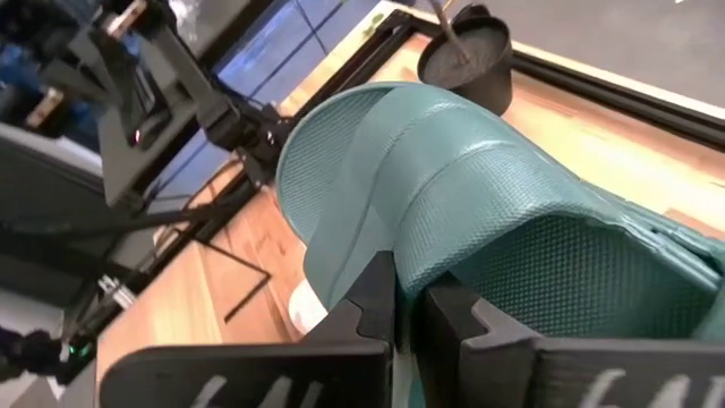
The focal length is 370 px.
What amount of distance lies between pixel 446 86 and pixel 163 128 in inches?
34.35

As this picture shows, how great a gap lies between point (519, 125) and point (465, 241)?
0.472 m

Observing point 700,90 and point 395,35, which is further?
point 700,90

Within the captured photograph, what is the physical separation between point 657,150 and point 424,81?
0.922 ft

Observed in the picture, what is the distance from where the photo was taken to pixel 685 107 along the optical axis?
37.8 cm

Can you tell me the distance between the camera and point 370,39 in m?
0.772

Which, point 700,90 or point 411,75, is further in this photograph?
point 700,90

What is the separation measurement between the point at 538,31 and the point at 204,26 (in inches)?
62.04

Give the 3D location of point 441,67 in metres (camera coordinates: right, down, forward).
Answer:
(0.096, -0.188, 0.501)

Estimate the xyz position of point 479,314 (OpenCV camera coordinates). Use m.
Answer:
(0.020, 0.020, 0.069)

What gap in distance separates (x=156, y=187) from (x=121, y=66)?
29.89 inches

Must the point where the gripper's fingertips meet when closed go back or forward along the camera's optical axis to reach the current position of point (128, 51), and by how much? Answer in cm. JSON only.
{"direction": "forward", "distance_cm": 27.4}

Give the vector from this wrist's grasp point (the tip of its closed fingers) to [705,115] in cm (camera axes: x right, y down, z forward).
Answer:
(32.2, -10.8, 25.5)

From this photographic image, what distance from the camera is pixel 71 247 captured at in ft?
2.091

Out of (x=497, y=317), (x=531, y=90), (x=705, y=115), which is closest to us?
(x=497, y=317)

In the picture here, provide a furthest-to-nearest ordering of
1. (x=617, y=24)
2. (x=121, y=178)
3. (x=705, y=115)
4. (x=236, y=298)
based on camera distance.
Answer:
1. (x=617, y=24)
2. (x=121, y=178)
3. (x=236, y=298)
4. (x=705, y=115)

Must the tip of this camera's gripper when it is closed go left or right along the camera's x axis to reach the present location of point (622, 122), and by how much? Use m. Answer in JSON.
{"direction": "right", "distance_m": 0.282}

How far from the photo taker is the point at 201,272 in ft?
1.506

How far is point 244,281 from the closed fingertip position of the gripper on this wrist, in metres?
0.591

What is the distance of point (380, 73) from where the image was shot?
0.729m

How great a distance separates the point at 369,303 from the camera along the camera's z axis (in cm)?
7.3

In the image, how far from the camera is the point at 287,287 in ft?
1.905

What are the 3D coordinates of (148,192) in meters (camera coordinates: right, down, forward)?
(-0.624, -0.037, 1.032)

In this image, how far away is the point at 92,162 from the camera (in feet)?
8.365

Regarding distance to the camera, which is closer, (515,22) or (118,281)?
(118,281)

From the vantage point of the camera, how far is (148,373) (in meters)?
0.036
